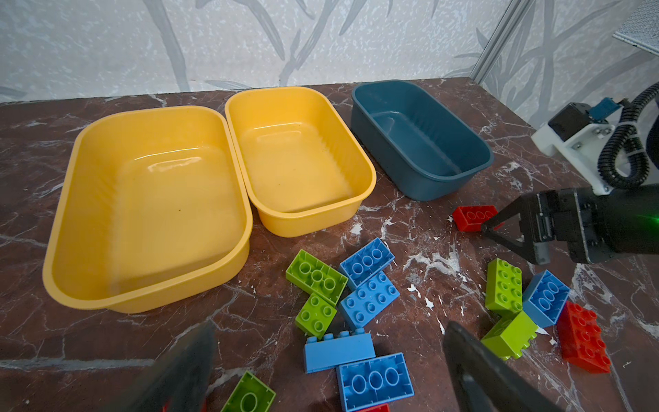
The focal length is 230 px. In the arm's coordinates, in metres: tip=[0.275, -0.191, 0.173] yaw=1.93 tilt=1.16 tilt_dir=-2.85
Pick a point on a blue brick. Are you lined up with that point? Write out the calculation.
Blue brick: at (330, 352)
Where the gripper would land, going straight down: (300, 380)
Offset right in the image ≈ 0.024 m
Offset up in the image ≈ 0.016 m
Image right, in the arm's axes = (cos(yaw), sin(yaw)) = (cos(1.93), sin(1.93)) = (-0.352, 0.936)
Image up, in the arm's axes = (-sin(yaw), cos(yaw)) = (-0.936, -0.352)
Move = offset right * image right + offset up * image up = 0.024 * (-0.352, 0.936) + 0.016 * (-0.936, -0.352) = (-0.023, 0.017) m
Target = tip + move = (0.275, -0.191) + (-0.023, 0.017) = (0.252, -0.174) m
Length of the move = sqrt((-0.023)^2 + 0.017^2) = 0.029 m
Lined up (within 0.02 m)? 0.029 >= 0.02, so no
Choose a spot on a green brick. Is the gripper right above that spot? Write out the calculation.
Green brick: at (310, 273)
Where the gripper would land, going straight down: (300, 380)
Offset right in the image ≈ 0.004 m
Offset up in the image ≈ 0.091 m
Image right, in the arm's axes = (cos(yaw), sin(yaw)) = (cos(1.93), sin(1.93)) = (-0.352, 0.936)
Image up, in the arm's axes = (-sin(yaw), cos(yaw)) = (-0.936, -0.352)
Move = offset right * image right + offset up * image up = 0.004 * (-0.352, 0.936) + 0.091 * (-0.936, -0.352) = (-0.087, -0.028) m
Target = tip + move = (0.275, -0.191) + (-0.087, -0.028) = (0.188, -0.219) m
Length of the move = sqrt((-0.087)^2 + (-0.028)^2) = 0.091 m
Lined up (within 0.02 m)? 0.091 >= 0.02, so no
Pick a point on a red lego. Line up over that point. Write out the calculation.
Red lego: at (580, 332)
Where the gripper would land, going straight down: (300, 380)
Offset right in the image ≈ 0.315 m
Offset up in the image ≈ 0.040 m
Image right, in the arm's axes = (cos(yaw), sin(yaw)) = (cos(1.93), sin(1.93)) = (-0.352, 0.936)
Image up, in the arm's axes = (-sin(yaw), cos(yaw)) = (-0.936, -0.352)
Move = offset right * image right + offset up * image up = 0.315 * (-0.352, 0.936) + 0.040 * (-0.936, -0.352) = (-0.148, 0.281) m
Target = tip + move = (0.275, -0.191) + (-0.148, 0.281) = (0.127, 0.090) m
Length of the move = sqrt((-0.148)^2 + 0.281^2) = 0.318 m
Lined up already (within 0.02 m)? 0.318 >= 0.02, so no
